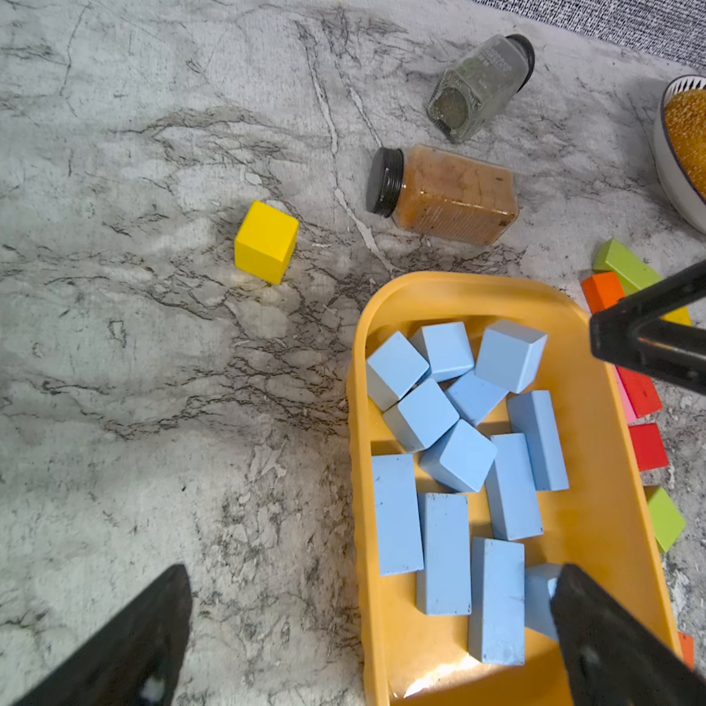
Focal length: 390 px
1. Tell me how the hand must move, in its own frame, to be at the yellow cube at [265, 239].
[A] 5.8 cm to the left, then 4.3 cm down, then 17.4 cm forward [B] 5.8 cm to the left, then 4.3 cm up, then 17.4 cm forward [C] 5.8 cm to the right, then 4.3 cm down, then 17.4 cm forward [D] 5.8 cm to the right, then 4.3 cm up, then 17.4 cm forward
[B] 5.8 cm to the left, then 4.3 cm up, then 17.4 cm forward
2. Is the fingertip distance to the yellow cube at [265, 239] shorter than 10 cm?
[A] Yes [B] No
[B] No
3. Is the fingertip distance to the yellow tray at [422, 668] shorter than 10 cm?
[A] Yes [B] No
[B] No
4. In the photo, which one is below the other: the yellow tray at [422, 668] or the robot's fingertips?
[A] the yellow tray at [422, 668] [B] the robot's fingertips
[A] the yellow tray at [422, 668]
